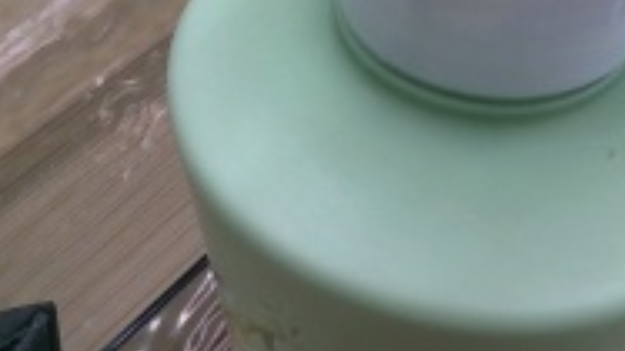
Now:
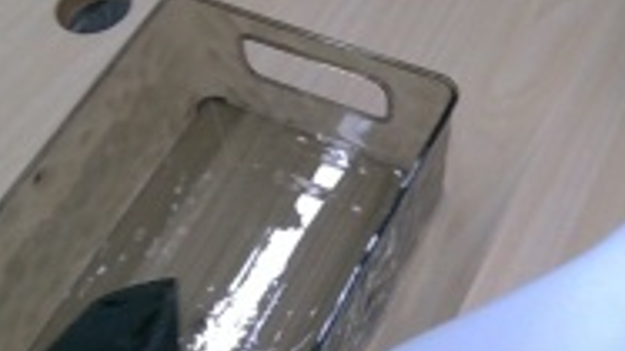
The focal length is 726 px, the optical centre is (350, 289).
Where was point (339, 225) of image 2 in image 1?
hidden
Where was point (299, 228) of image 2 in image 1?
hidden
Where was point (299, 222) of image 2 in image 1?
hidden
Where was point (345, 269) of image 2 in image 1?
hidden
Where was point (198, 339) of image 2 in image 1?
hidden
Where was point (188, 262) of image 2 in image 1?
hidden
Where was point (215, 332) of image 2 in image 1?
hidden
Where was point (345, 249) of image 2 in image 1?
hidden
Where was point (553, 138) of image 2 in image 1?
out of view
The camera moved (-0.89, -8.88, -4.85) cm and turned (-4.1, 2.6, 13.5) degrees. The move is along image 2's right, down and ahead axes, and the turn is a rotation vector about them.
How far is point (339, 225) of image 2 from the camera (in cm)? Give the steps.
In image 1: hidden, so can't triangulate
Depth by eye ≈ 37.7 cm
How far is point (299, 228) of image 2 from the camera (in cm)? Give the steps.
In image 1: hidden, so can't triangulate
Depth by eye ≈ 37.8 cm
